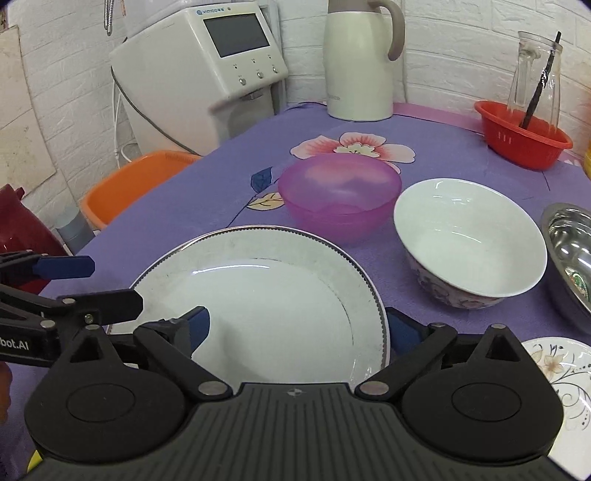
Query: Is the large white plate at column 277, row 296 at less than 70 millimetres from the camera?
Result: no
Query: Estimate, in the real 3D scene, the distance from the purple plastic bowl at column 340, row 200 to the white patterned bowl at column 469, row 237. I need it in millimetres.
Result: approx. 125 millimetres
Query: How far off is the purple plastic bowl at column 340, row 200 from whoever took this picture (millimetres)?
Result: approx. 261 millimetres
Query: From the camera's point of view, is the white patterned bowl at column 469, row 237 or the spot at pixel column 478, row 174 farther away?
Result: the spot at pixel column 478, row 174
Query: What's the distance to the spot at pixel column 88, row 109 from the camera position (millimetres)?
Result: approx. 590 millimetres
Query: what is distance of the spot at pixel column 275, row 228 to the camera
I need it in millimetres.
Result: approx. 180 millimetres
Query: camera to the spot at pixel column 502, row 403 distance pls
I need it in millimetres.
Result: approx. 40 millimetres
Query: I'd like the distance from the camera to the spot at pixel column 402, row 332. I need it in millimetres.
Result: approx. 106 millimetres
